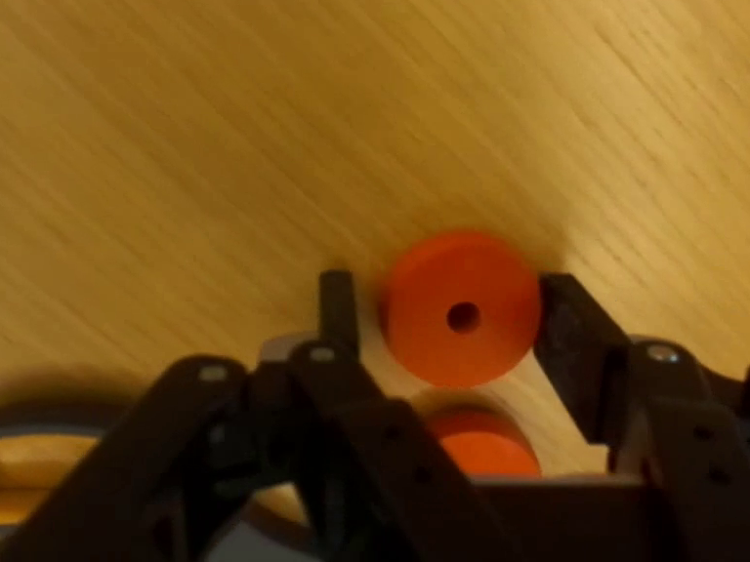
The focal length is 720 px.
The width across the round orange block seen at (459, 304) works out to 36 mm.
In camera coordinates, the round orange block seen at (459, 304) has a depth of 165 mm.
